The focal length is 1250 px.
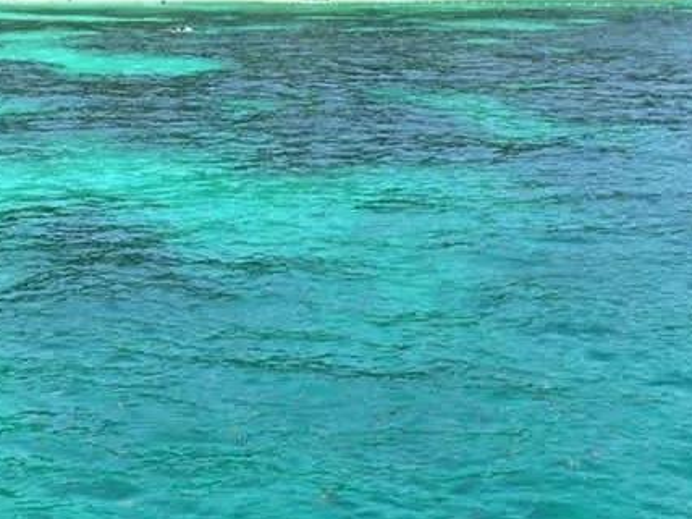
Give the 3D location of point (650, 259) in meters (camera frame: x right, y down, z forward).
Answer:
(4.36, 0.00, 17.80)

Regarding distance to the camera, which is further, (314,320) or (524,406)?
(314,320)

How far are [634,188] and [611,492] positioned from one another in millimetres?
14231

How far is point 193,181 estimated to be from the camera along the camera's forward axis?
24.2 meters

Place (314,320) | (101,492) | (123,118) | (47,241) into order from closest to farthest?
(101,492) < (314,320) < (47,241) < (123,118)

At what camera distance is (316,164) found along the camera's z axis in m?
26.1

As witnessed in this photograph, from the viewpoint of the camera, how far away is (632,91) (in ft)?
133

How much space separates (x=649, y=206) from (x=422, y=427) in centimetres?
1154

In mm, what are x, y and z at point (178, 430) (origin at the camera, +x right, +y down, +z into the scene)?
(-1514, 1558, 11366)

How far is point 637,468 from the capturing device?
10546mm

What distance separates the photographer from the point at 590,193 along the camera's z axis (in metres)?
23.1

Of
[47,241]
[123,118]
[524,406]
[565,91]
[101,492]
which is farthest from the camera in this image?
[565,91]

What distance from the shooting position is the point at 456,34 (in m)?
65.7

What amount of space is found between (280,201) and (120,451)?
11.7 meters

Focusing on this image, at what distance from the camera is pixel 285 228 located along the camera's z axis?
20.0 metres

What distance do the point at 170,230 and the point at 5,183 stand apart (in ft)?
17.6

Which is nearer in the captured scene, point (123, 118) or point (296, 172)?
point (296, 172)

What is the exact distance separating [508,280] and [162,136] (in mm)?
14987

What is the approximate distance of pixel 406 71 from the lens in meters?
45.7

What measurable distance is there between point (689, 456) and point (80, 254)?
10.2 metres

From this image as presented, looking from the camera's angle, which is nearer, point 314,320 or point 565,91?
point 314,320

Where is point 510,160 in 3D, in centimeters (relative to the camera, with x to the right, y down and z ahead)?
(350, -208, 2672)

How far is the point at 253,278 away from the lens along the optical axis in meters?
16.9
